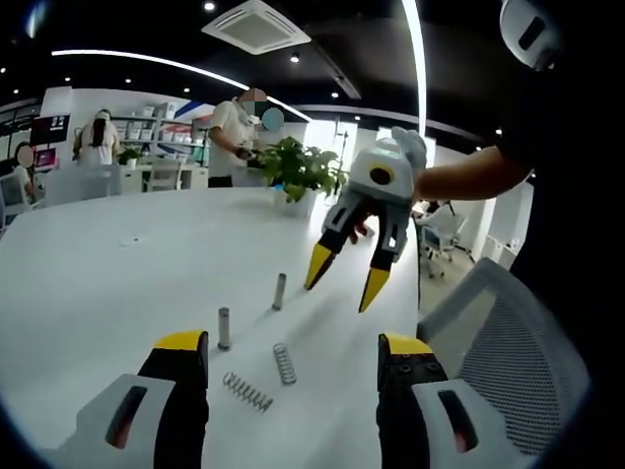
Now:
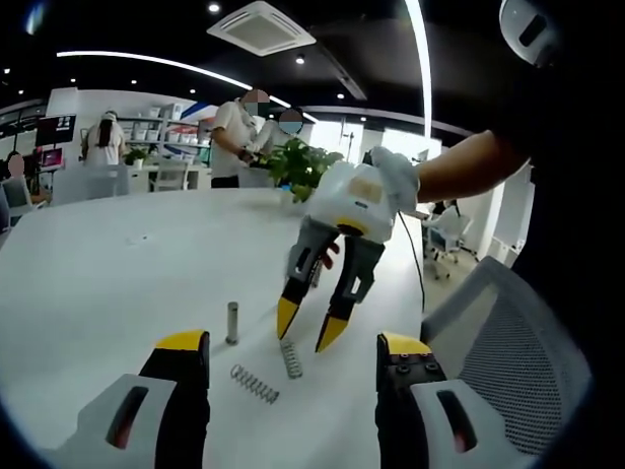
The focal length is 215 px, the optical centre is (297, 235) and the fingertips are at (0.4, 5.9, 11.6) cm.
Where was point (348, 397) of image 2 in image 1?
[345, 399]
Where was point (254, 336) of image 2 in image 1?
[247, 341]
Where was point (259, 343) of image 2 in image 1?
[251, 349]
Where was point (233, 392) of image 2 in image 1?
[226, 399]
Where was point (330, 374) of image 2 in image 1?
[326, 377]
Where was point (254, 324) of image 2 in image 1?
[247, 328]
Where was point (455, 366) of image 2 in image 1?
[452, 367]
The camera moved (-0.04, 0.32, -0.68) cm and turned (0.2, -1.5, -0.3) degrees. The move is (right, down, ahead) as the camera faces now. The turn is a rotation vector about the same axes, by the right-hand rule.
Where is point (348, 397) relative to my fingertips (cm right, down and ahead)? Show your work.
In image 1: (345, 399)
Lens distortion: too large to triangulate
Depth ~ 17.4 cm
Right of the camera ~ 5.4 cm
Down from the camera ~ 16.9 cm
Offset = (right, down, depth) - fingertips = (5.4, 16.9, 17.4) - (0.4, 5.9, 11.6) = (5.0, 11.0, 5.8) cm
Would closing now pinch that exact spot? no
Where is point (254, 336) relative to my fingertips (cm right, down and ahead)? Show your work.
In image 1: (247, 341)
Lens distortion: too large to triangulate
Depth ~ 24.5 cm
Right of the camera ~ -5.4 cm
Down from the camera ~ 12.6 cm
Offset = (right, down, depth) - fingertips = (-5.4, 12.6, 24.5) - (0.4, 5.9, 11.6) = (-5.8, 6.7, 12.9) cm
Would closing now pinch that exact spot? no
